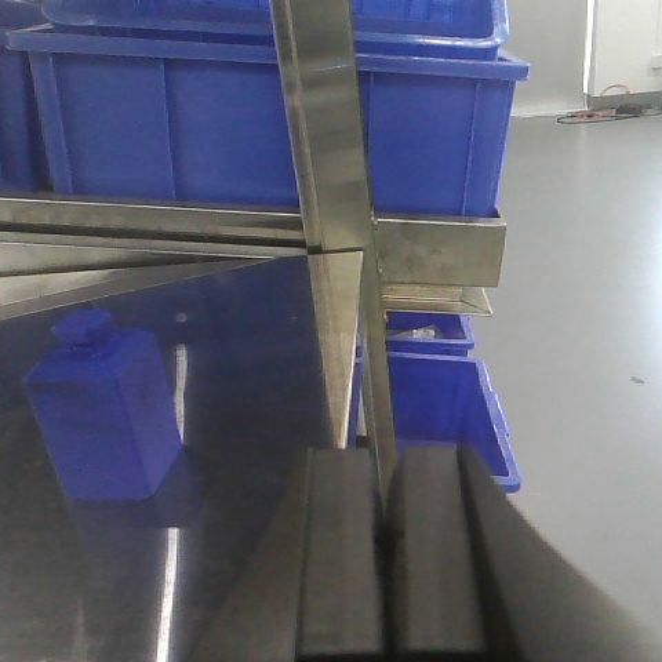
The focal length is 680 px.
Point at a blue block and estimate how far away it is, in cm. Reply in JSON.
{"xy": [99, 393], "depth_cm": 31.2}
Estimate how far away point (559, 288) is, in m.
2.410
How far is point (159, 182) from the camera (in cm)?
66.7
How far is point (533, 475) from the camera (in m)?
1.528
